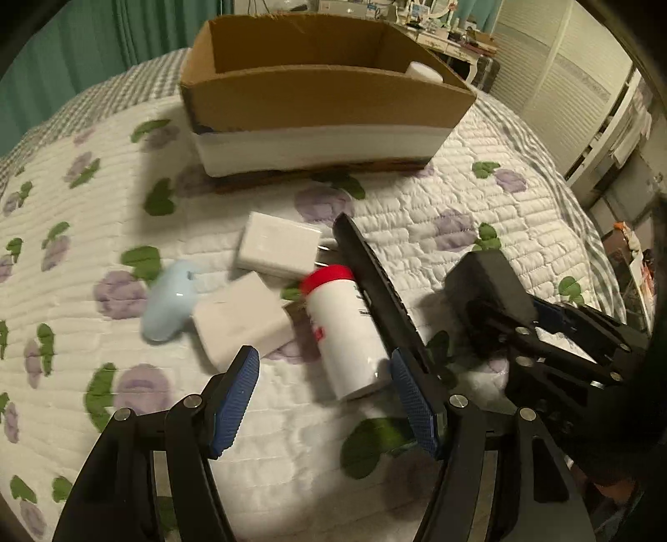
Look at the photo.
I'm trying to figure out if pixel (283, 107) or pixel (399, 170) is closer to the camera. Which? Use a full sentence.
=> Comparing how far pixel (283, 107) and pixel (399, 170) are from the camera, the nearer is pixel (283, 107).
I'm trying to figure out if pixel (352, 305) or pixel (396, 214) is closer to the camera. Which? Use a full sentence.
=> Comparing how far pixel (352, 305) and pixel (396, 214) are from the camera, the nearer is pixel (352, 305).
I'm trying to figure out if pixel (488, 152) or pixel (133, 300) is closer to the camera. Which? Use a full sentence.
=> Comparing how far pixel (488, 152) and pixel (133, 300) are from the camera, the nearer is pixel (133, 300).
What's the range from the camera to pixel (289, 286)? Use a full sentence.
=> Along the camera's viewing axis, pixel (289, 286) is 6.8 inches out.
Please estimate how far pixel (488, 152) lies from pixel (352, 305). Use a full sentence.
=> The estimated distance from pixel (352, 305) to pixel (488, 152) is 11.0 inches.
